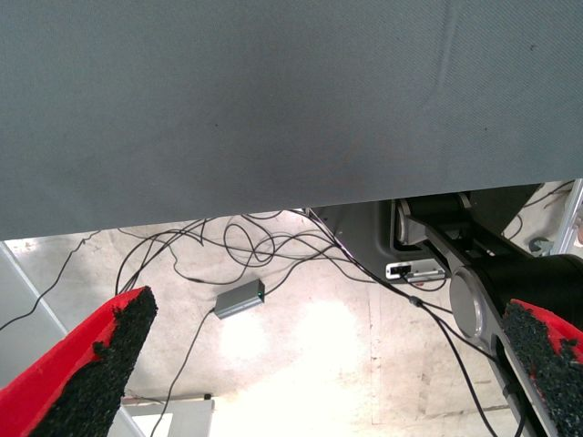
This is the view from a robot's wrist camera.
Please tell me the depth of the point at (484, 26) as seen from the camera. (in metres)
Answer:
About 0.179 m.
closer one? the point at (557, 341) / the point at (206, 158)
Answer:
The point at (557, 341).
I want the one farther from the camera, the point at (301, 99) or the point at (225, 320).
Answer:
The point at (225, 320).
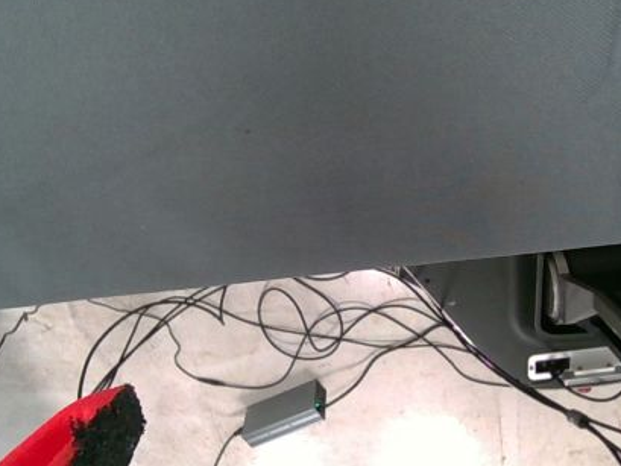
Please tell me the depth of the point at (211, 399) as seen from the camera. (in metres)
Answer:
About 1.574 m.
I want the one farther from the camera, the point at (202, 346) or the point at (530, 346).
Answer:
The point at (202, 346).
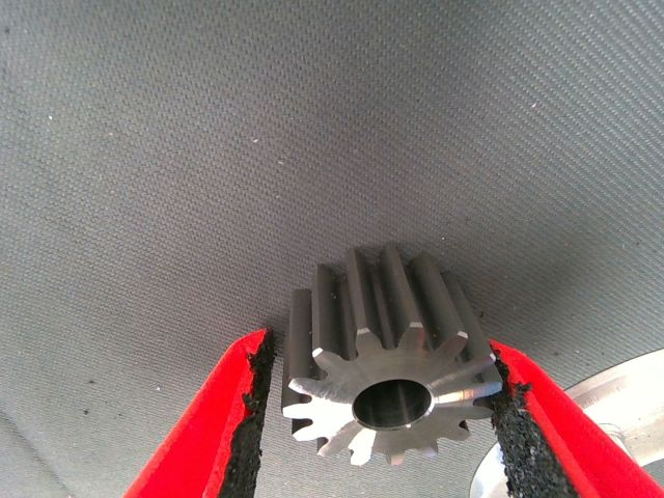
Please tell me the depth of the point at (619, 257) as seen from the camera. (in metres)
Answer:
About 0.090 m.
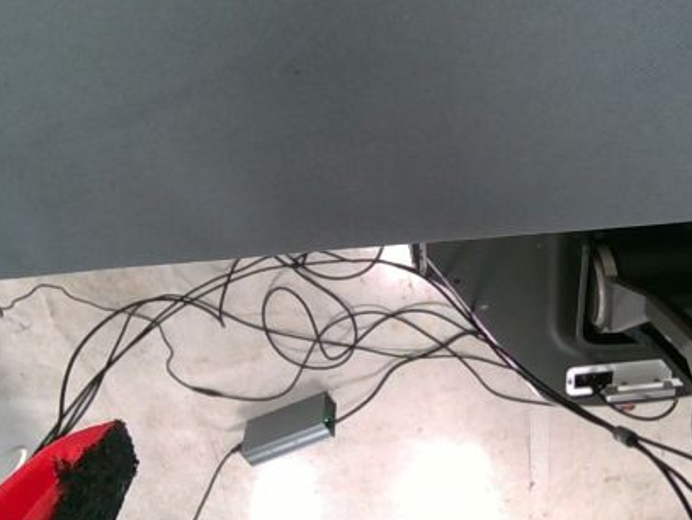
Please tell me the depth of the point at (602, 0) as seen from the camera. (in metres)
Answer:
About 0.189 m.
